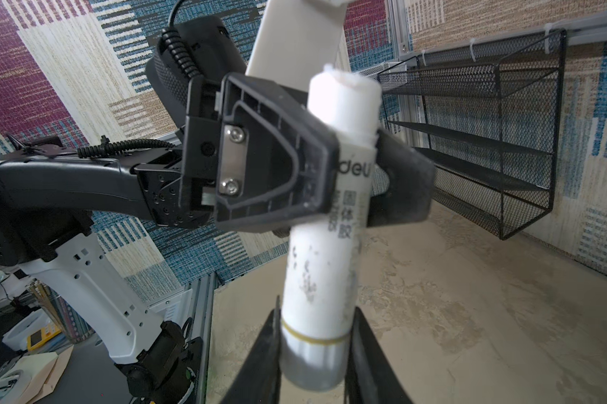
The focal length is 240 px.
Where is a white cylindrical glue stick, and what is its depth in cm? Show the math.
Position in the image: (344, 100)
Endpoints: (298, 225), (362, 233)
Span in the image = √((362 − 298)² + (233 − 225)²) = 64 px
Actual span ≈ 1.9 cm
Distance = focal length × actual span ÷ span in the image = 240 × 1.9 ÷ 64 = 7.1 cm
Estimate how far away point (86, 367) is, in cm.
57.1
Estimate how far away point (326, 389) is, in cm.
7.4
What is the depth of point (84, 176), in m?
0.213
